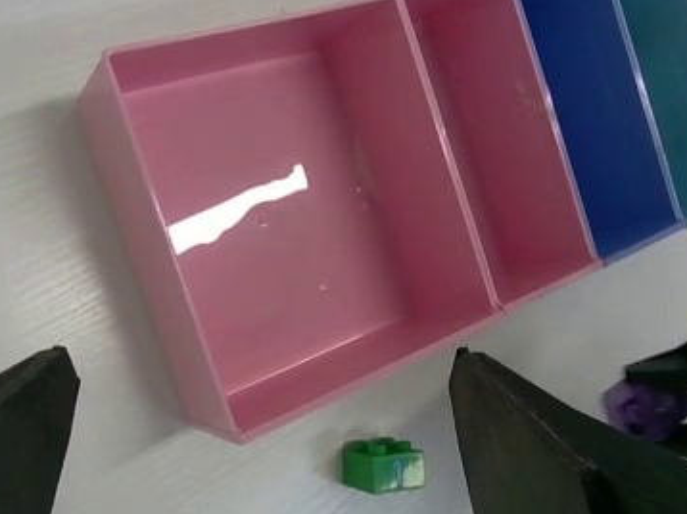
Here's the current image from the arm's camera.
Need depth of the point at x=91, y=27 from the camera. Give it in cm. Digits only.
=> 35.9
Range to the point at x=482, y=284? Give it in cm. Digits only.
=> 37.6
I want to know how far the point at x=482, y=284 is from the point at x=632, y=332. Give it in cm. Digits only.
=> 20.0
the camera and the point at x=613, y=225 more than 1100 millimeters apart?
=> no
